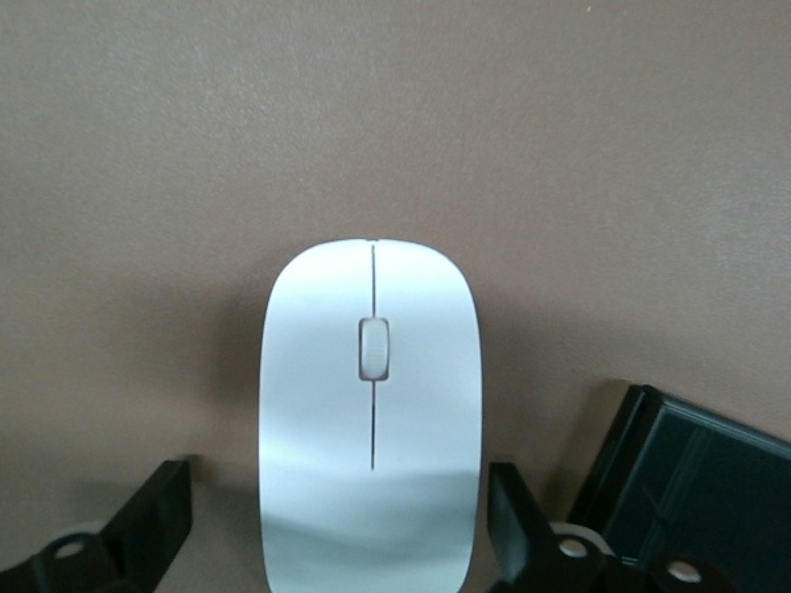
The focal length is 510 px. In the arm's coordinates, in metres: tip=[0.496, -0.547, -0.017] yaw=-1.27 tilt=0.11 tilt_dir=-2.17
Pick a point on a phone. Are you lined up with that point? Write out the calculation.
Phone: pixel (699, 489)
Going straight down, the gripper lands at: (340, 475)
Error right in the picture ~ 0.104 m
Error up in the picture ~ 0.002 m
Picture right, in the arm's axes = (cos(yaw), sin(yaw)) = (cos(-1.27), sin(-1.27)) = (0.296, -0.955)
Picture up, in the arm's axes = (-sin(yaw), cos(yaw)) = (0.955, 0.296)
Move = error right * picture right + error up * picture up = 0.104 * (0.296, -0.955) + 0.002 * (0.955, 0.296) = (0.033, -0.099) m
Goal = tip + move = (0.496, -0.547) + (0.033, -0.099) = (0.529, -0.646) m
Length of the move = sqrt(0.033**2 + (-0.099)**2) = 0.104 m
Lined up (within 0.02 m)? 0.104 >= 0.02, so no
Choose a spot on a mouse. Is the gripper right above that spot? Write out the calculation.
Mouse: pixel (370, 415)
Going straight down, the gripper lands at: (340, 475)
Error right in the picture ~ 0.008 m
Error up in the picture ~ 0.034 m
Picture right, in the arm's axes = (cos(yaw), sin(yaw)) = (cos(-1.27), sin(-1.27)) = (0.296, -0.955)
Picture up, in the arm's axes = (-sin(yaw), cos(yaw)) = (0.955, 0.296)
Move = error right * picture right + error up * picture up = 0.008 * (0.296, -0.955) + 0.034 * (0.955, 0.296) = (0.035, 0.002) m
Goal = tip + move = (0.496, -0.547) + (0.035, 0.002) = (0.531, -0.545) m
Length of the move = sqrt(0.035**2 + 0.002**2) = 0.035 m
Lined up (within 0.02 m)? 0.035 >= 0.02, so no
